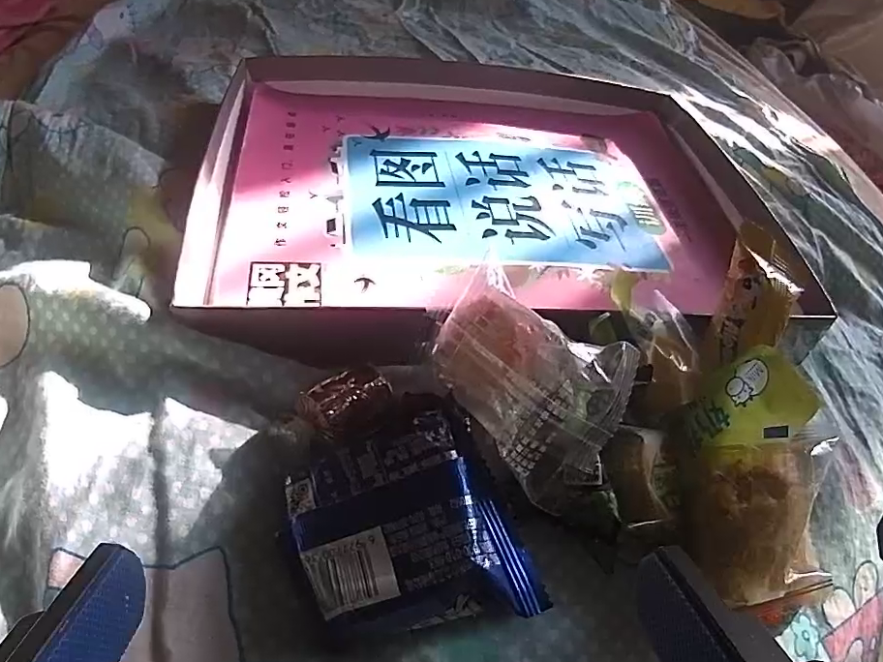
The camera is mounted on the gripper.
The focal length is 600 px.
Ranking the blue packet at pixel column 399, row 530 and the box at pixel column 350, row 195 by depth, the farther comes out as the box.
The blue packet at pixel column 399, row 530 measures 59 millimetres across.
